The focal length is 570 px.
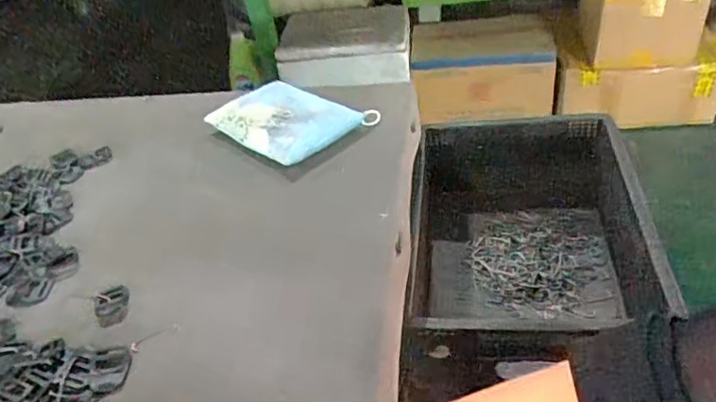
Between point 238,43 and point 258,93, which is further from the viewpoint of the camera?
point 238,43

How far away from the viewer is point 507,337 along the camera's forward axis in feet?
1.686

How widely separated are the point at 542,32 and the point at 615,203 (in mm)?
1374

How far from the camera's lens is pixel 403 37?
1.824 meters

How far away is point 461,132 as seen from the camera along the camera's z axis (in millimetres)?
781

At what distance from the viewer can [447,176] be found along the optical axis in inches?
31.14

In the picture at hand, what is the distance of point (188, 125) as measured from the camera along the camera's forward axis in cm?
72.6

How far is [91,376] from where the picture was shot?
44.9cm

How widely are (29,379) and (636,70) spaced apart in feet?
6.055

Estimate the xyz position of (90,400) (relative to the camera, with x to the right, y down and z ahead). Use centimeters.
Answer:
(-20.1, 15.0, 43.1)

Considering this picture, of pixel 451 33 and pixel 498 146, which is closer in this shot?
pixel 498 146

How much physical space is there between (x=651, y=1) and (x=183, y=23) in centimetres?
163.3

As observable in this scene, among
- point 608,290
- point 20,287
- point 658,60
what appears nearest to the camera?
point 20,287

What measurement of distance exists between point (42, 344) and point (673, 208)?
6.387ft

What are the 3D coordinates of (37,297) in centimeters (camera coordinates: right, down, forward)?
(-29.8, 9.0, 53.3)

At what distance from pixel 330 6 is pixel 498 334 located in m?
1.621

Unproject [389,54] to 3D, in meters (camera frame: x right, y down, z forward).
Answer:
(0.097, -0.451, 1.759)

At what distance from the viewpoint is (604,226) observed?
748 millimetres

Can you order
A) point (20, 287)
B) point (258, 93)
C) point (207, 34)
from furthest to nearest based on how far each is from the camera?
point (207, 34), point (258, 93), point (20, 287)

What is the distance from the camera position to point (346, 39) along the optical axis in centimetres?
196.4

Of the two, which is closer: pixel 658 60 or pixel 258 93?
pixel 258 93

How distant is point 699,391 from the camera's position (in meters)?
0.240

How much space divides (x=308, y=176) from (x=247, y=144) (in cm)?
8.2
